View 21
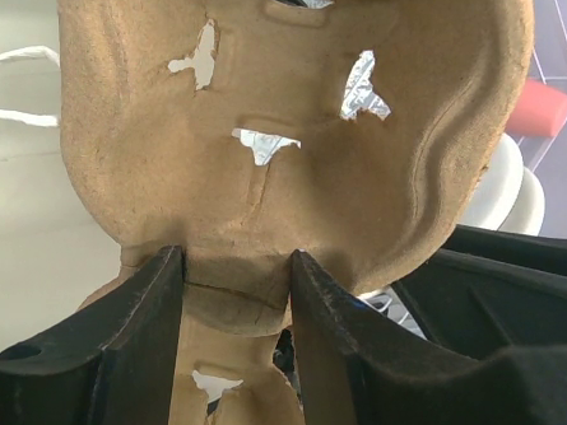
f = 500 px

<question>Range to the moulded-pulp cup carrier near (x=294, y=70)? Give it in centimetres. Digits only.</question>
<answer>15.1</answer>
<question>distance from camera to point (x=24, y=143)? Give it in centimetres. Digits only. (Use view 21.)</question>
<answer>40.1</answer>
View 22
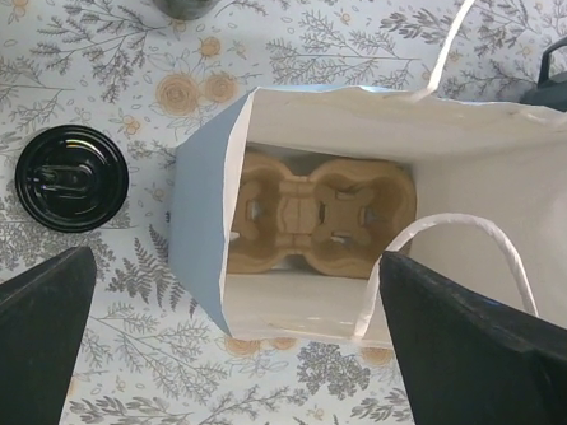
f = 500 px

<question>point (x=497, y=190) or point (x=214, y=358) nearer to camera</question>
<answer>point (x=497, y=190)</answer>
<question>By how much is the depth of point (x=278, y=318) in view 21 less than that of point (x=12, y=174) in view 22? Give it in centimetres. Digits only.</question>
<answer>26.2</answer>
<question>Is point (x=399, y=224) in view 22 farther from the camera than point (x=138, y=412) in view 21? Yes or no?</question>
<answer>yes</answer>
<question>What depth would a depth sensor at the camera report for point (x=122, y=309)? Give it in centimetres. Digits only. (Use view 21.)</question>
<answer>9.3</answer>
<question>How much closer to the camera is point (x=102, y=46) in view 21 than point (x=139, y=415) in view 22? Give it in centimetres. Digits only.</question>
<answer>34.8</answer>
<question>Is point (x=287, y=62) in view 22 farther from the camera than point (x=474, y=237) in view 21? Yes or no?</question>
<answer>yes</answer>
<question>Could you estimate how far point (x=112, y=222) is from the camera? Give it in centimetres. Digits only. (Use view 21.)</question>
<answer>13.1</answer>
